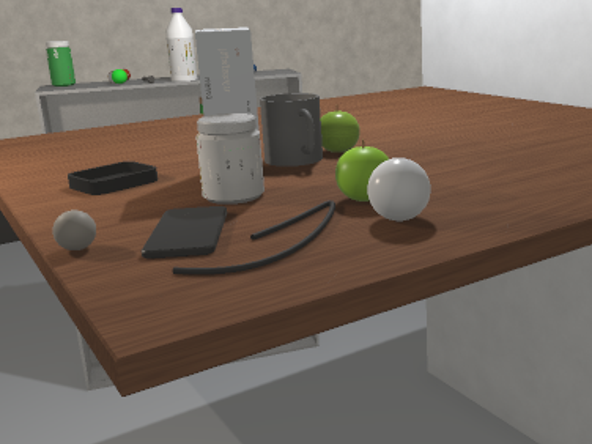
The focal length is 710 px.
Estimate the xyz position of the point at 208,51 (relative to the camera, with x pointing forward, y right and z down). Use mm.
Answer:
(926, -110, -218)

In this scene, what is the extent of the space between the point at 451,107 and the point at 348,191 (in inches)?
28.45

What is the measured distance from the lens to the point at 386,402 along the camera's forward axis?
1.942 metres

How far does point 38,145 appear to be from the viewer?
1306mm

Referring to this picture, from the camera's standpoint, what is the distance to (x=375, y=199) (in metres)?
0.734

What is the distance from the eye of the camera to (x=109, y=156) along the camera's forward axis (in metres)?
1.177

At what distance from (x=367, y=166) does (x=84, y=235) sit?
30.5 centimetres

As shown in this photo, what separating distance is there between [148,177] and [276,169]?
0.567ft

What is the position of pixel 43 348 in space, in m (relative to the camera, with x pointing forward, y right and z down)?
(2.443, -0.816, 0.412)

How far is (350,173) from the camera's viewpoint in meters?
0.806

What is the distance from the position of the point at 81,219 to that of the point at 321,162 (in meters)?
0.412

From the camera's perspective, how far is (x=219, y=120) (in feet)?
2.780

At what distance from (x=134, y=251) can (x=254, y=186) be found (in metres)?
0.190

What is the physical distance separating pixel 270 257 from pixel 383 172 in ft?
0.513

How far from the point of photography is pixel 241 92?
3.102ft

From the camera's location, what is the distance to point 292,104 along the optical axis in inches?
39.69

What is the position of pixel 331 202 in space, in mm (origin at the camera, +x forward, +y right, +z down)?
(821, 41, -23)

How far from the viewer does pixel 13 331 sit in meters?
2.592
